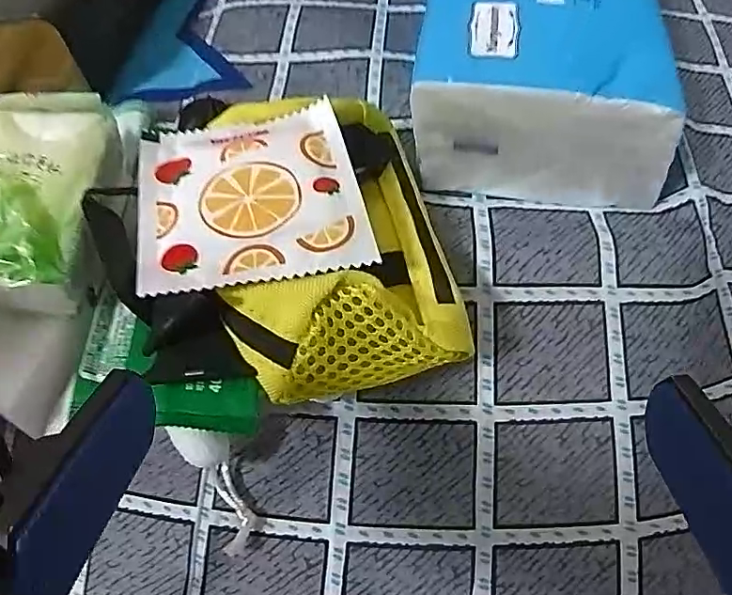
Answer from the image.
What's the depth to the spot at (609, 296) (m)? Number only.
0.181

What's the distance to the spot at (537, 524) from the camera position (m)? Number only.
0.155

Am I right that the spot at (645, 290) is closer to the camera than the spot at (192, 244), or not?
no

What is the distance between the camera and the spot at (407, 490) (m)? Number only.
0.167

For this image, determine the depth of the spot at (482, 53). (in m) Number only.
0.161

